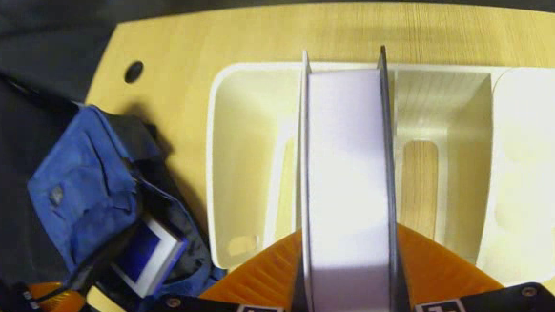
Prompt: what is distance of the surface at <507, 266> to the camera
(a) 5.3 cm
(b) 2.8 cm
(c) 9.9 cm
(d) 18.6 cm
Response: (d) 18.6 cm

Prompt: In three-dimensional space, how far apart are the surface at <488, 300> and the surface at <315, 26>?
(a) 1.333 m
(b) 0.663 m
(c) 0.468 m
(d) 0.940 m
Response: (c) 0.468 m

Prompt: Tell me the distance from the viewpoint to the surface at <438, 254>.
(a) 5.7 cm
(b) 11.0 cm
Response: (b) 11.0 cm

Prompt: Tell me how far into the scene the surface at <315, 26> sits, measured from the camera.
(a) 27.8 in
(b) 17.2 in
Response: (b) 17.2 in

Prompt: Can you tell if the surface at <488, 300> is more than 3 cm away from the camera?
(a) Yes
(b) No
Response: (a) Yes

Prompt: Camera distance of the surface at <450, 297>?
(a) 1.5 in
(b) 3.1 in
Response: (b) 3.1 in

